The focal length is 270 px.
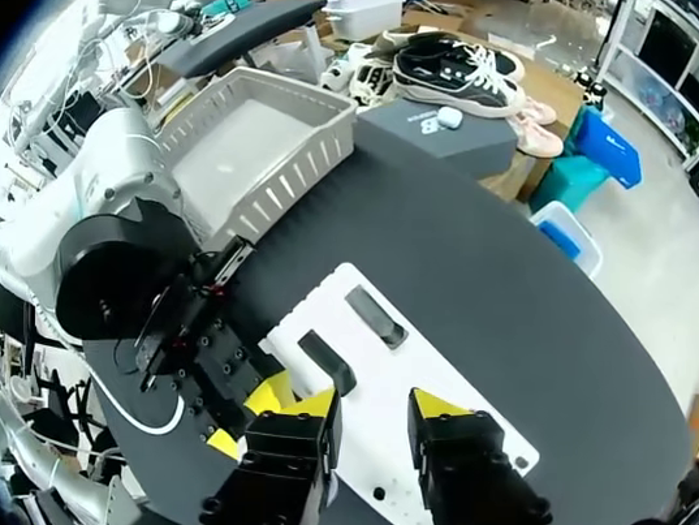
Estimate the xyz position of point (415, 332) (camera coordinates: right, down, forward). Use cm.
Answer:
(6.2, 6.6, 24.8)

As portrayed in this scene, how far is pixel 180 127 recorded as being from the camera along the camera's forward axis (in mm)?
411

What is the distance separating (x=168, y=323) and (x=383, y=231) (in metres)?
0.23

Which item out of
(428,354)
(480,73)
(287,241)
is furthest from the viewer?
(480,73)

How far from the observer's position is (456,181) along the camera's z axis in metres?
0.31

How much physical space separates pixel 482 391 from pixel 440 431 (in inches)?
7.48

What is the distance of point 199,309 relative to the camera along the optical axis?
0.13m

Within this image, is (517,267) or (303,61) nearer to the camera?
(517,267)

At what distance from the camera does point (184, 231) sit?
17.0 centimetres

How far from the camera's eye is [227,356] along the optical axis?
126 mm

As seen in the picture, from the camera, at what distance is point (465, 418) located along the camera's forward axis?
0.255ft

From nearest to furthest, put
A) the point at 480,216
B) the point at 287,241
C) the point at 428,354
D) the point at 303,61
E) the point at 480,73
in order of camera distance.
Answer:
1. the point at 428,354
2. the point at 480,216
3. the point at 287,241
4. the point at 480,73
5. the point at 303,61

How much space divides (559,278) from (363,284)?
221mm

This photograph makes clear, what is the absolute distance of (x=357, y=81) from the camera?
0.64 m

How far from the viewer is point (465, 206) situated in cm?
29.4

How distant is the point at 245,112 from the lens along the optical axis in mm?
455

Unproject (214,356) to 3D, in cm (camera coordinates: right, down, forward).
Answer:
(-7.3, 4.8, 12.8)

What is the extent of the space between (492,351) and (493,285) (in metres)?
0.07

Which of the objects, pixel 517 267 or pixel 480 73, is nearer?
pixel 517 267

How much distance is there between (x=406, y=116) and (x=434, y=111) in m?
0.06

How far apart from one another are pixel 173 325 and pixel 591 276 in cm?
113.1

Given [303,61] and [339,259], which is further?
[303,61]

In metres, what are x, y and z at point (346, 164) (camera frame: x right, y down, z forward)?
(-0.005, -0.130, 0.349)
